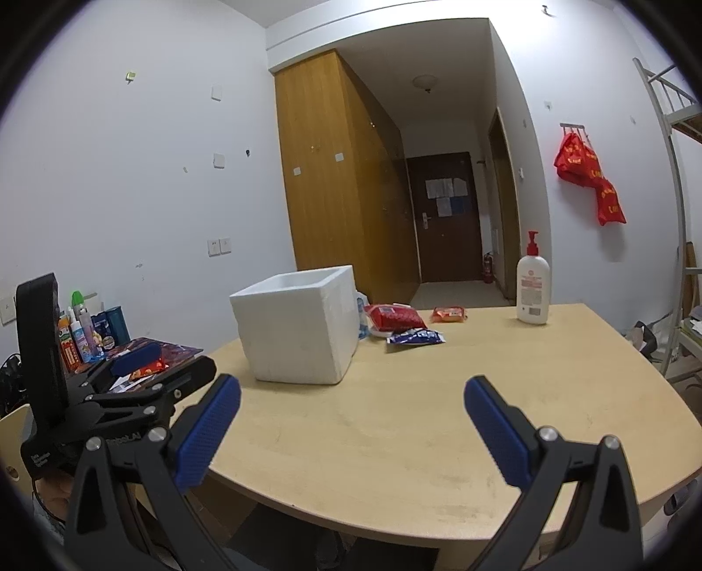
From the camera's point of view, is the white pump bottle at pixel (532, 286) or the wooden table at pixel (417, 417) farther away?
The white pump bottle, by depth.
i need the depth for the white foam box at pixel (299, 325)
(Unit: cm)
About 39.3 centimetres from the camera.
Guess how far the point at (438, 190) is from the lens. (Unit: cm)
Somewhere near 384.0 centimetres.
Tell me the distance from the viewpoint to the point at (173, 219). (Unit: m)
Roughly 1.079 metres.
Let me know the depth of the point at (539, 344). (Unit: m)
0.406 metres or so.
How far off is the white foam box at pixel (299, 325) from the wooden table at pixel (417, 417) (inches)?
They're about 8.4 inches apart.
